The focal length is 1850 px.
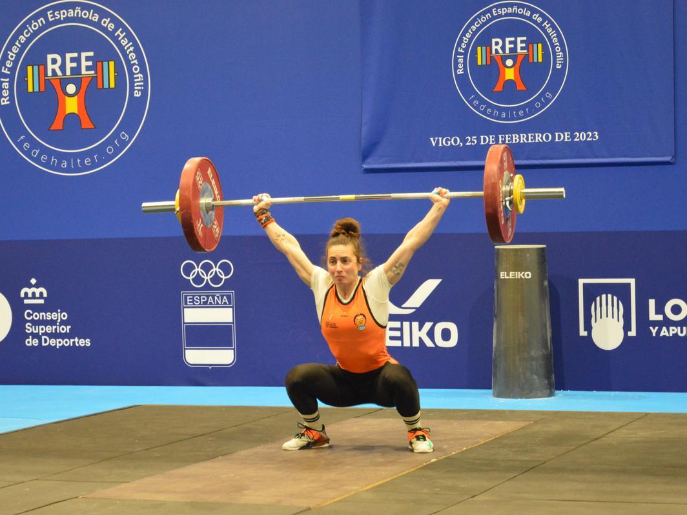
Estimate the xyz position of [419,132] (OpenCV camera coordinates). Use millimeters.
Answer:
(498, -821, 12153)

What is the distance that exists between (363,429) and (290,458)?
1337mm

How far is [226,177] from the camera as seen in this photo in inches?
507

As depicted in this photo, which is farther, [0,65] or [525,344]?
[0,65]

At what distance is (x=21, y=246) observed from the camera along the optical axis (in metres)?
13.6

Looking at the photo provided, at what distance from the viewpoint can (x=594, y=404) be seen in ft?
36.0

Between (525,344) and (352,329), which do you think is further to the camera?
(525,344)

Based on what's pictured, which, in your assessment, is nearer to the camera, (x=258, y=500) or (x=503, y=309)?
(x=258, y=500)

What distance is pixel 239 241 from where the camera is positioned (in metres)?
12.9

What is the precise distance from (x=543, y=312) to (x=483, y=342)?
29.6 inches

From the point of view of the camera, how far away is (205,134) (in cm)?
1295

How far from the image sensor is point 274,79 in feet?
41.8

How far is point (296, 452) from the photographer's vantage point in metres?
8.41

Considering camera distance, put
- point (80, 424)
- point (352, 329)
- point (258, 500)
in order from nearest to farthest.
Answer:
1. point (258, 500)
2. point (352, 329)
3. point (80, 424)

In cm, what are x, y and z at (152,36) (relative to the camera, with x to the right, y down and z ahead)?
(-136, -157, 1316)

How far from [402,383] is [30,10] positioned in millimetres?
6435

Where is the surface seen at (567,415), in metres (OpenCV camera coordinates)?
(1.20, 0.85, 9.91)

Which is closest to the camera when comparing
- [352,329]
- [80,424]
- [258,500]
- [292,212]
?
[258,500]

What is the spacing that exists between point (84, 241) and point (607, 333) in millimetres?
3957

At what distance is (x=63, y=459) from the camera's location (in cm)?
844

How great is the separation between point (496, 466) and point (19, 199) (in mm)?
6753

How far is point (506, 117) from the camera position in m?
11.9

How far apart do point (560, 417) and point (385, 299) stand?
1.85 meters
